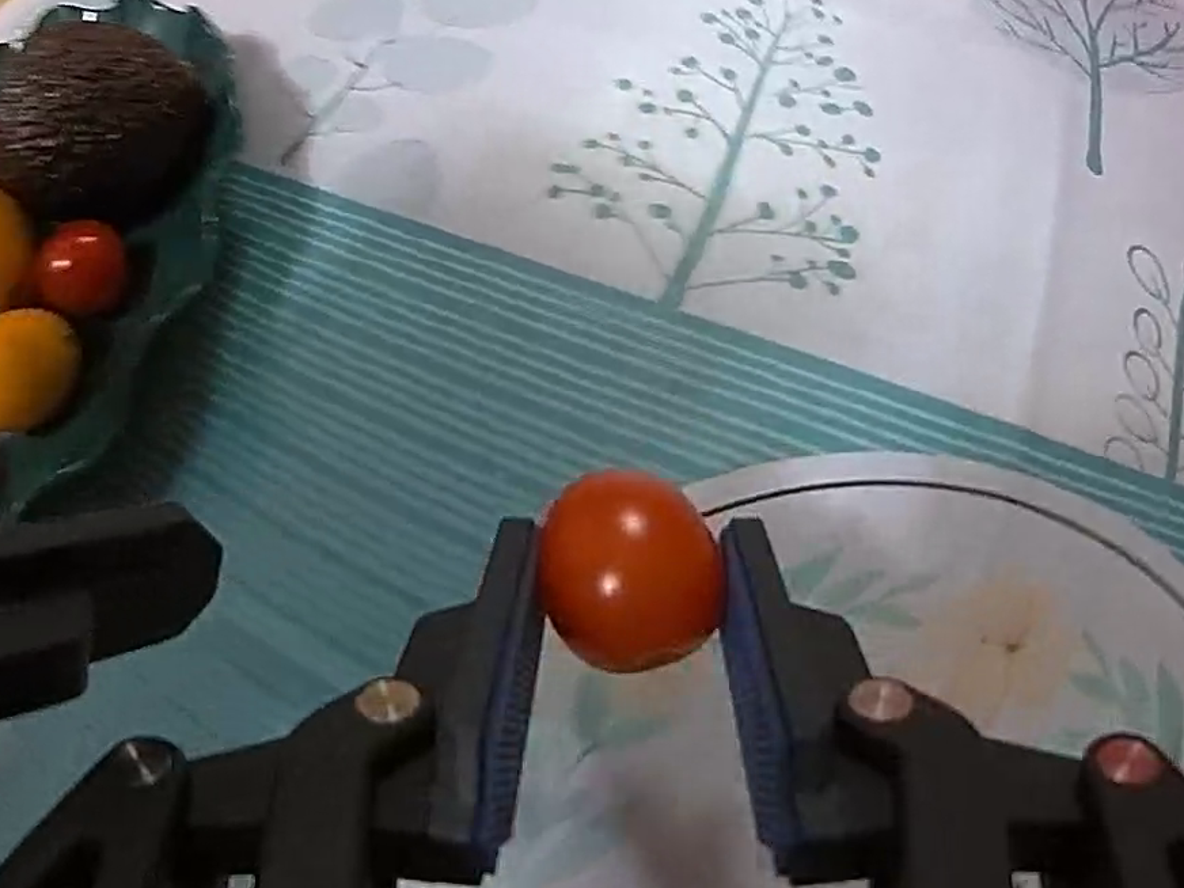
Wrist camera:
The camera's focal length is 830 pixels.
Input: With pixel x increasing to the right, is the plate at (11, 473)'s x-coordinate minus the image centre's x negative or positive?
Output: negative
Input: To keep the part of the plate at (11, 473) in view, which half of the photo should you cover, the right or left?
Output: right
